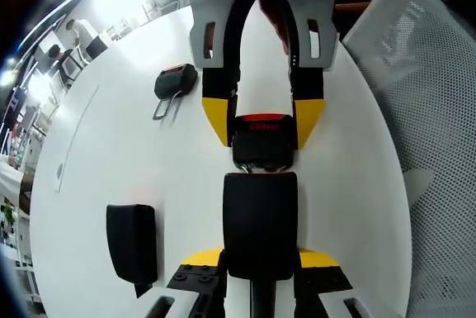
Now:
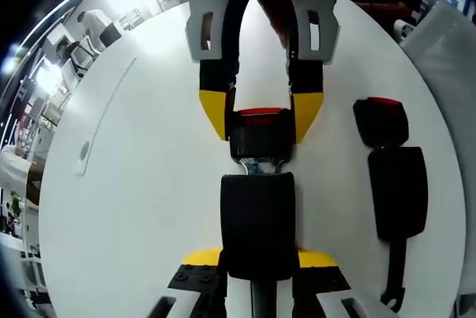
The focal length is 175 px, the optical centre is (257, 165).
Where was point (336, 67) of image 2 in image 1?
hidden
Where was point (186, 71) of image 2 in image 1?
[119, 105]
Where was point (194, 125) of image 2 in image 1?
[113, 155]
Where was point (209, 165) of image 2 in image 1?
[116, 188]
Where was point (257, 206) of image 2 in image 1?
moved
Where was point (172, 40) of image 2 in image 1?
[121, 70]
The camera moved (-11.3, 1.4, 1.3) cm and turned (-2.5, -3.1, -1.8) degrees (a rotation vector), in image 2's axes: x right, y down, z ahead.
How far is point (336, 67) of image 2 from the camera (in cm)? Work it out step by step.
Match in image 1: hidden, so can't triangulate
Depth by eye ≈ 16.8 cm
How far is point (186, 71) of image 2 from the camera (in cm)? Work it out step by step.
Match in image 1: (119, 105)
Lens distortion: too large to triangulate
Depth by eye ≈ 19.8 cm
